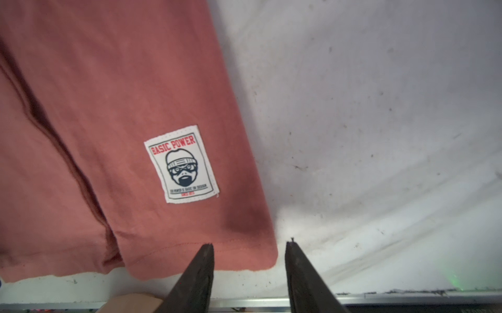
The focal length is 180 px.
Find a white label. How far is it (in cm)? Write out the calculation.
Pixel: (176, 151)
Edge pixels: (170, 132), (193, 201)
Apparent span = sqrt((193 - 170)^2 + (201 - 132)^2) = 73 px
Actual span ≈ 4.6 cm
Distance from the camera = focal length * actual span / apparent span = 180 * 4.6 / 73 = 11.3 cm
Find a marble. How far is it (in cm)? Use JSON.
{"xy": [366, 84], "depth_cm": 8.8}
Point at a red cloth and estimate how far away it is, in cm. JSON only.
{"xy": [121, 64], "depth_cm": 9.4}
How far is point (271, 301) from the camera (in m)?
0.15
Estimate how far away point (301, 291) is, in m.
0.07
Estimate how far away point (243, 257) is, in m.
0.13
